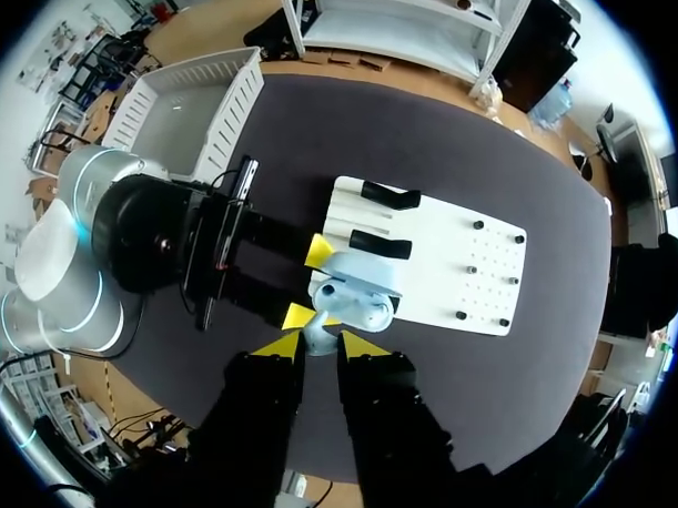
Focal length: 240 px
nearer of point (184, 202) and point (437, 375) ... point (184, 202)
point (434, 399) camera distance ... 10.8 inches
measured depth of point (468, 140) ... 11.5 inches
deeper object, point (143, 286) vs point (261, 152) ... point (261, 152)
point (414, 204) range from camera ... 9.8 inches
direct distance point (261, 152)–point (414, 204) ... 8.9 inches
